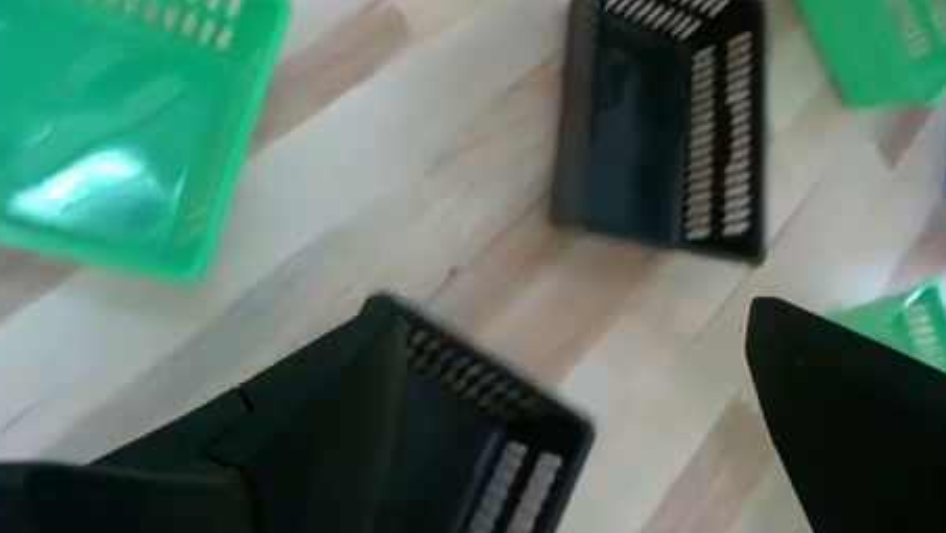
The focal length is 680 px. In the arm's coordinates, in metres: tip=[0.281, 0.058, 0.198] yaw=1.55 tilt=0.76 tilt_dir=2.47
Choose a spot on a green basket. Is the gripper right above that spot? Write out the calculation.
Green basket: pixel (59, 47)
Spot straight below the gripper: (297, 356)
Gap right in the image ~ -0.099 m
Gap up in the image ~ 0.117 m
Image right, in the arm's axes = (cos(yaw), sin(yaw)) = (cos(1.55), sin(1.55)) = (0.021, 1.000)
Image up, in the arm's axes = (-sin(yaw), cos(yaw)) = (-1.000, 0.021)
Move = gap right * image right + gap up * image up = -0.099 * (0.021, 1.000) + 0.117 * (-1.000, 0.021) = (-0.119, -0.097) m
Goal = tip + move = (0.281, 0.058) + (-0.119, -0.097) = (0.162, -0.039) m
Length of the move = sqrt((-0.119)**2 + (-0.097)**2) = 0.154 m
Lined up (within 0.02 m)? 0.154 >= 0.02, so no
